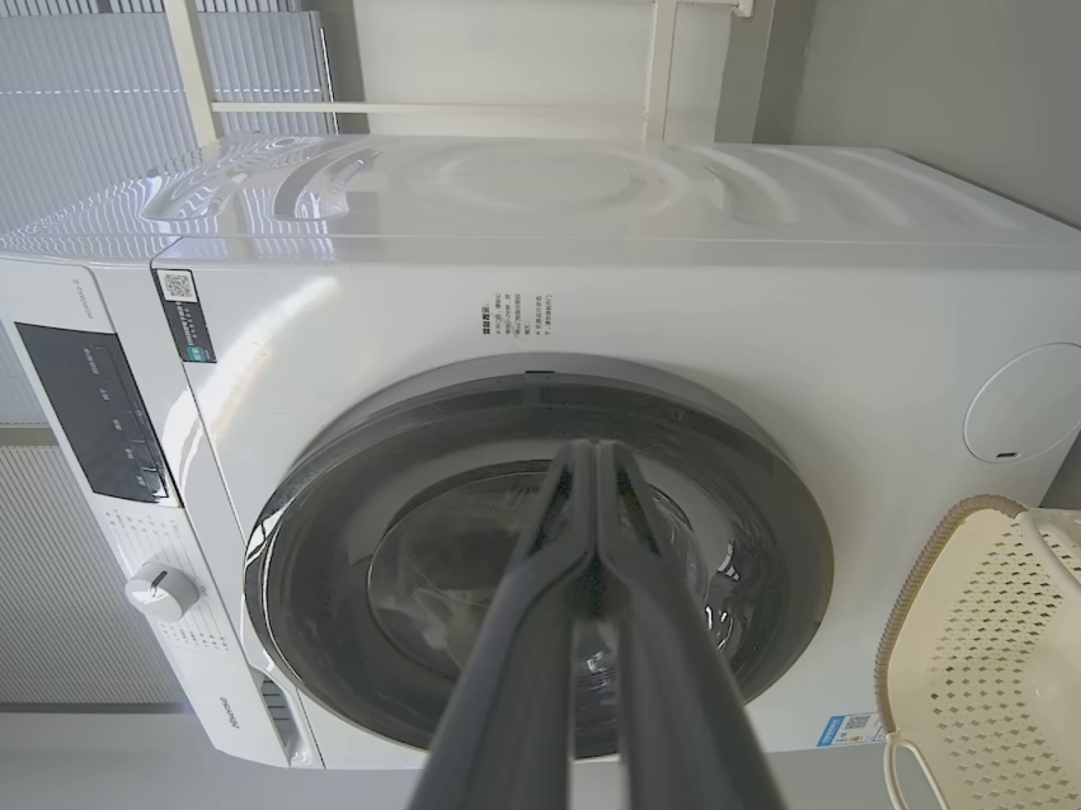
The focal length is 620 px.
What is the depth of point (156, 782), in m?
1.559
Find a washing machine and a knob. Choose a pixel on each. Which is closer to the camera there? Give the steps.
Washing machine: pixel (330, 319), depth: about 39.1 cm
Knob: pixel (161, 592), depth: about 49.7 cm
Depths: 39.1 < 49.7
Answer: washing machine
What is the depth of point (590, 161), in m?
0.596
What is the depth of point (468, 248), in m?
0.398
